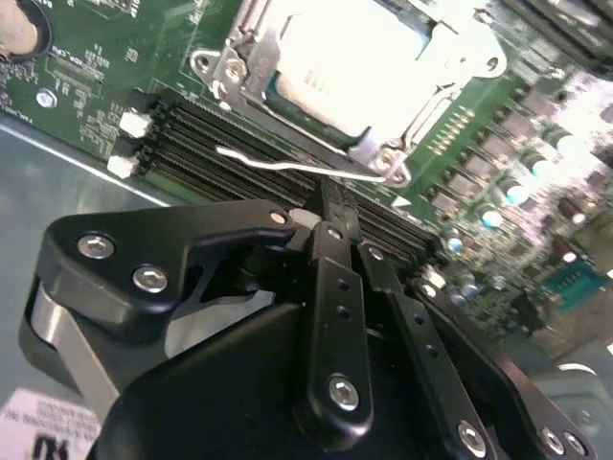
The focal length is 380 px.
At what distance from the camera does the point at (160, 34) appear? 14.1 centimetres
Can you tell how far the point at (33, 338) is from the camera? 7.5 centimetres
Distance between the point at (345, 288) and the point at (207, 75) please 10.4 centimetres
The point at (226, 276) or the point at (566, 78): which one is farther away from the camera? The point at (566, 78)
